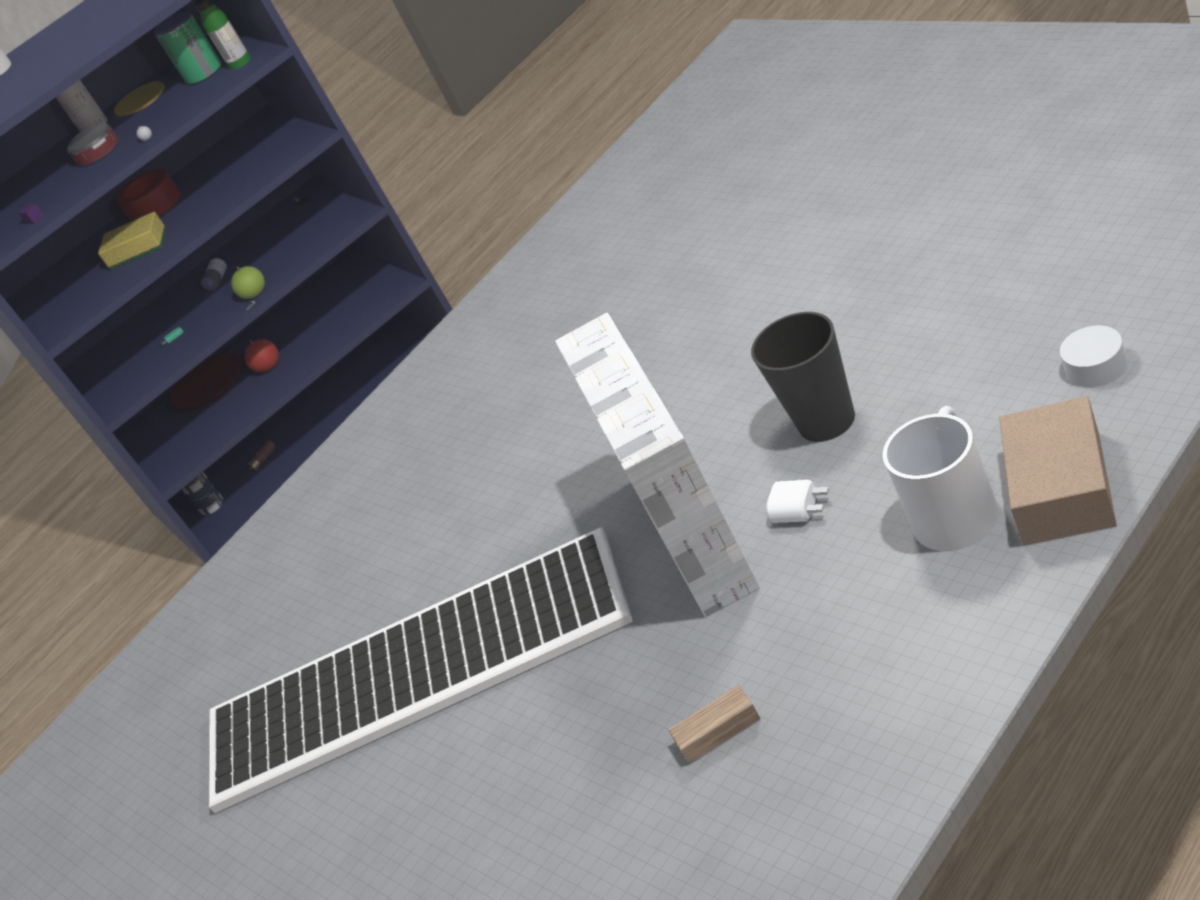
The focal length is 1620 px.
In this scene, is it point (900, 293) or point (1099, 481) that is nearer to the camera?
point (1099, 481)

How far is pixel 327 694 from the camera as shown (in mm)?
1550

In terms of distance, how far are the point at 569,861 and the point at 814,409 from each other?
0.483 m

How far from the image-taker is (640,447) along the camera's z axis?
4.410 ft

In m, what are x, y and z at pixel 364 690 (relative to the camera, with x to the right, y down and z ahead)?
(-0.223, 0.228, 1.533)

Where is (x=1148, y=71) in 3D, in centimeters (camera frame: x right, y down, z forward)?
(60.3, -41.6, 177.9)

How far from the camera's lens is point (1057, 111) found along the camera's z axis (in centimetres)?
179.3

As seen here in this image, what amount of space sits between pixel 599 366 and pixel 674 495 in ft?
0.520

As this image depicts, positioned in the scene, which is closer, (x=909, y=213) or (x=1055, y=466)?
(x=1055, y=466)

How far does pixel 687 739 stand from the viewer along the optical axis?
4.337 ft

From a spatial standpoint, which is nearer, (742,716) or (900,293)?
(742,716)

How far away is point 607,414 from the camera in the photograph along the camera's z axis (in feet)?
4.579

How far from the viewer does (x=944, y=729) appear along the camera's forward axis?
49.37 inches

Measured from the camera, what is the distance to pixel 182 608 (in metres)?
1.779

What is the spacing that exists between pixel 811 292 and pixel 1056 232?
0.850ft

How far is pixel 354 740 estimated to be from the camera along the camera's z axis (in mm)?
1496

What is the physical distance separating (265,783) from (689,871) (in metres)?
0.457
